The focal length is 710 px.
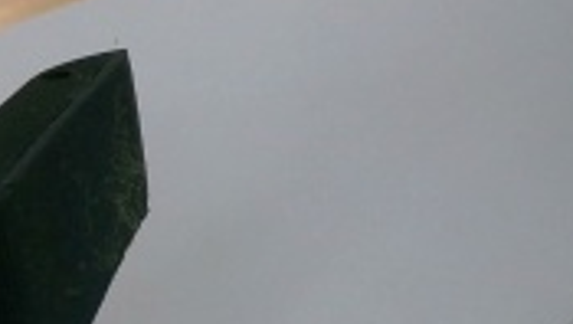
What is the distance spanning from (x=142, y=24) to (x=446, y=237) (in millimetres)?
205

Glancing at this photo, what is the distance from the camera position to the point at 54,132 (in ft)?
0.27

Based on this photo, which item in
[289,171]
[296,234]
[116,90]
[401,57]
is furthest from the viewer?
[401,57]

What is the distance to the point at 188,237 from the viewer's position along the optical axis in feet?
1.03

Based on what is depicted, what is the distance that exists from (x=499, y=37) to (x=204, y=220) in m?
0.23

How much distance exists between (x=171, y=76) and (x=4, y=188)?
312mm

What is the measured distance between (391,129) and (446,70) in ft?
0.21

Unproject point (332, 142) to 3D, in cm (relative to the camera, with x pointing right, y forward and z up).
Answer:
(2.4, 36.0, 1.0)

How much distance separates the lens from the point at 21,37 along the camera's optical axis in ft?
1.27

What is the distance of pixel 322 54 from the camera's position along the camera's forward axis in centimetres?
40.5

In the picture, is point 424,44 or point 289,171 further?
point 424,44

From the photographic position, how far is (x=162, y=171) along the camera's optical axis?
337 mm

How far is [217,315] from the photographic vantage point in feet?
0.96

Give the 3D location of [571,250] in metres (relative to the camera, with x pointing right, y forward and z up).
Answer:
(0.138, 0.331, -0.043)

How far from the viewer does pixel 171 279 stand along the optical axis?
0.985 feet

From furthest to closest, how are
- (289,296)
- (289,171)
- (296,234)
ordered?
(289,171)
(296,234)
(289,296)

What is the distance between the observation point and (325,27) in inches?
16.57

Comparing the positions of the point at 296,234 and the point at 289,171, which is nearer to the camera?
the point at 296,234

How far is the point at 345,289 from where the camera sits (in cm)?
30.4

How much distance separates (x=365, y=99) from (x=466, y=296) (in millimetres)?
125

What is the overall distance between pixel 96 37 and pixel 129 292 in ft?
0.53

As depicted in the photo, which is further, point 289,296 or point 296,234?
point 296,234

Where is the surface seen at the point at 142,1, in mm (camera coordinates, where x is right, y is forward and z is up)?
(-81, 419, 92)
